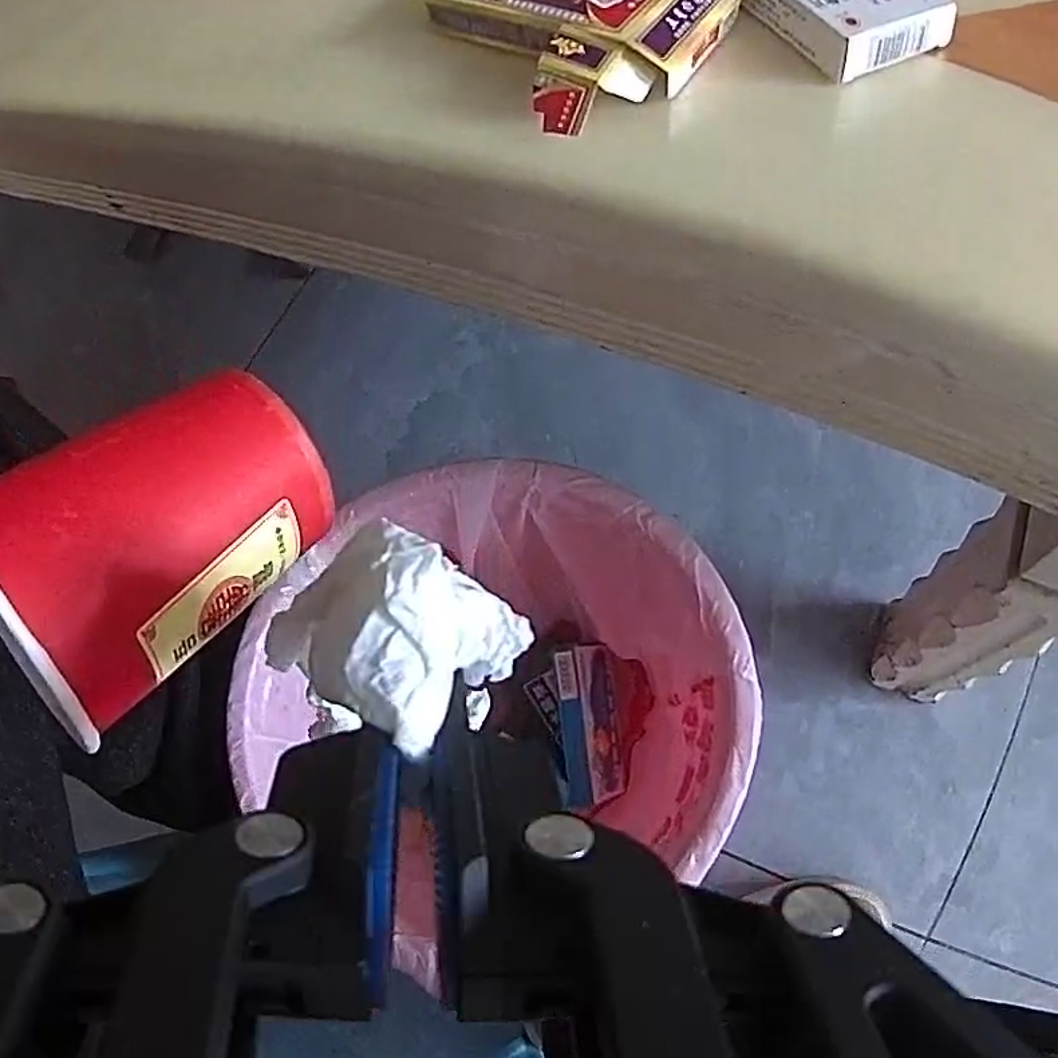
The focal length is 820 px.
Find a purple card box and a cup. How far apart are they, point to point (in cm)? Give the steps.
Purple card box: pixel (585, 3), depth ≈ 24.1 cm
Cup: pixel (143, 559), depth ≈ 16.7 cm
Offset in the image plane ≈ 21.0 cm
Depth offset = 24.1 - 16.7 = 7.4 cm
Distance = √(offset in the image plane² + depth offset²) = √(21.0² + 7.4²) = 22.3 cm
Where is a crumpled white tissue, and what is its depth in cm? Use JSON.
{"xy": [398, 626], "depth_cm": 11.2}
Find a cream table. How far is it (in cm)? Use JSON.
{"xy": [693, 210], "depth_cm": 22.6}
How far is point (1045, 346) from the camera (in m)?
0.18
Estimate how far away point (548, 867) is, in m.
0.08
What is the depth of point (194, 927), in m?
0.07
